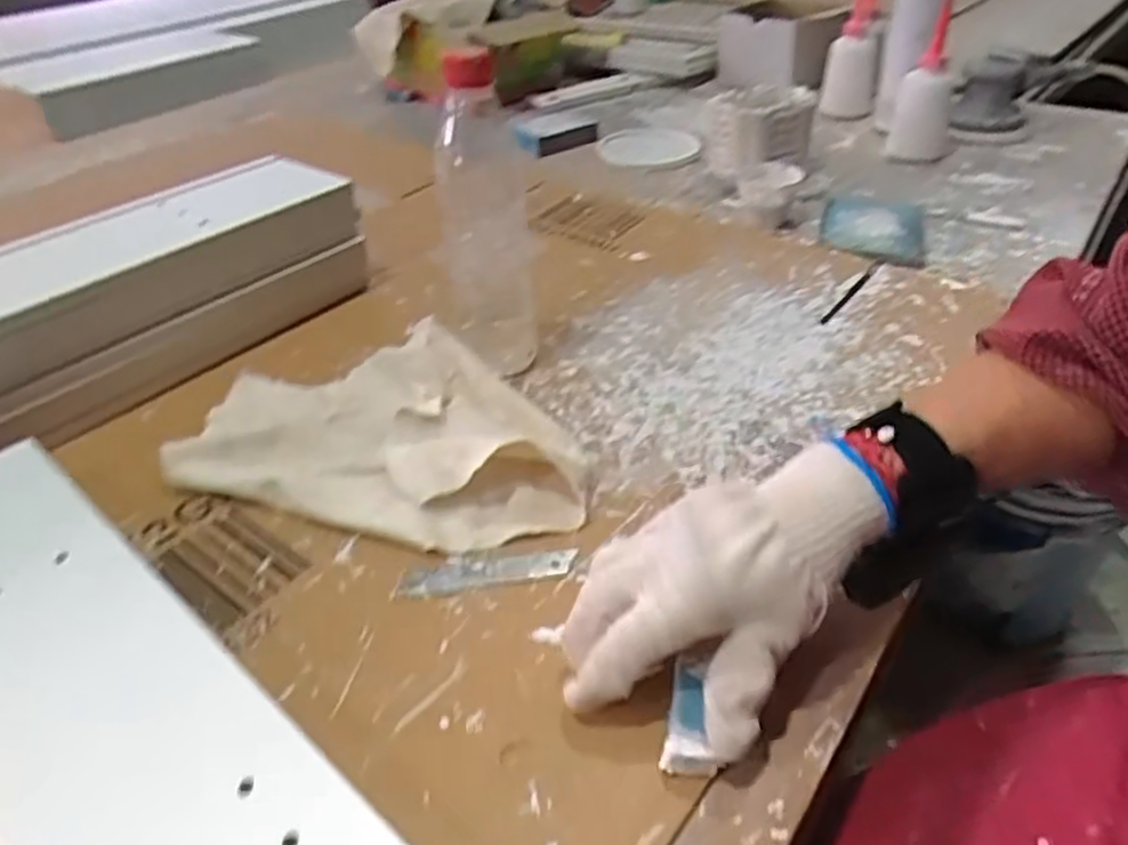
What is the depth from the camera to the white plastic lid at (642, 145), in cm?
102.5
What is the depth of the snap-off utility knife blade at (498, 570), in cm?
44.1
